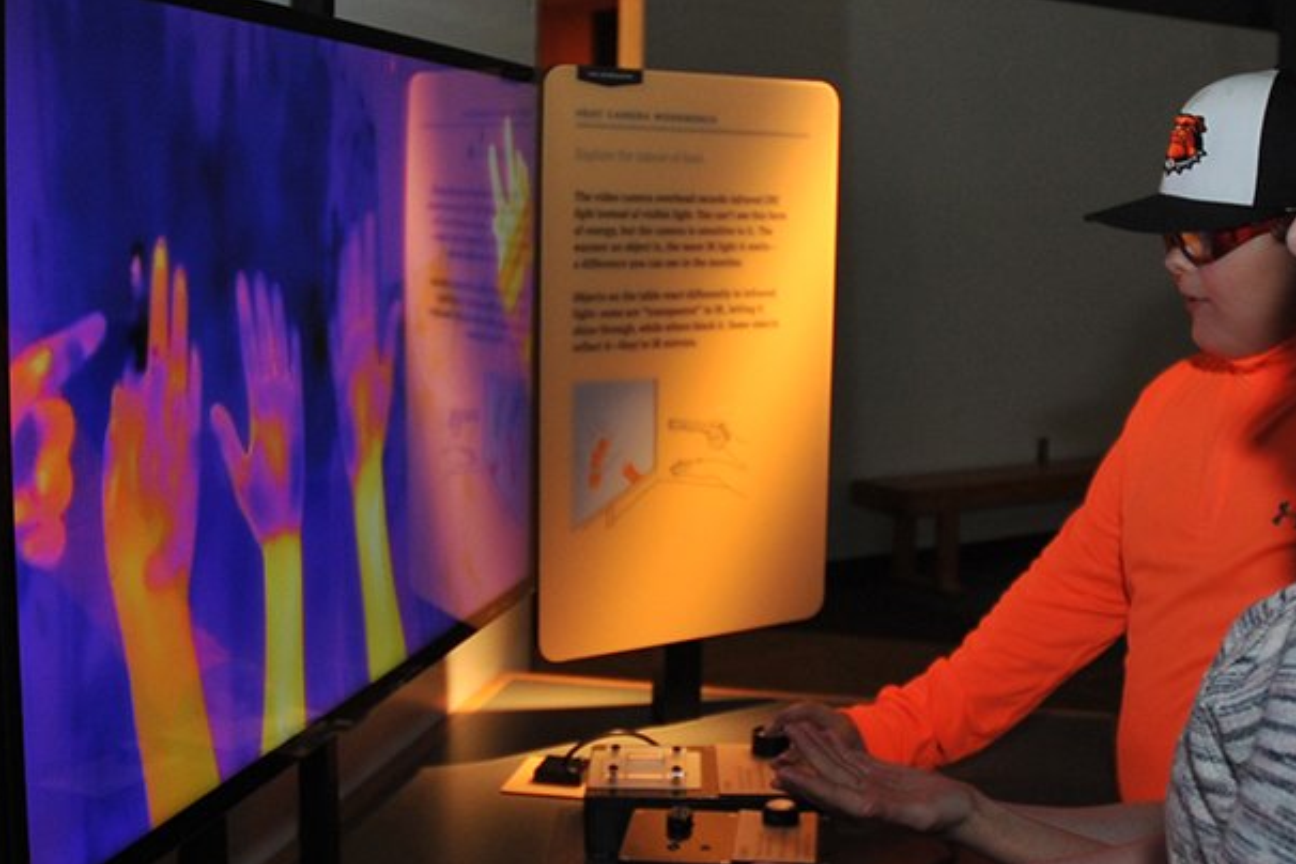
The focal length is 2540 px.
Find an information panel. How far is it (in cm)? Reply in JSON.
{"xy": [685, 353], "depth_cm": 259.9}
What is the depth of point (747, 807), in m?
2.147
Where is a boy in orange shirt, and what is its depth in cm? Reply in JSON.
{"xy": [1164, 469], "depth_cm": 236.0}
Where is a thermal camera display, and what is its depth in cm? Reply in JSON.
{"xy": [247, 388], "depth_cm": 180.0}
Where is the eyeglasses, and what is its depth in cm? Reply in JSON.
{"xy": [1222, 238], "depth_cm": 221.3}
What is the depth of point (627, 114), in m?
2.514
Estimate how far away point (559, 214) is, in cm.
248.3
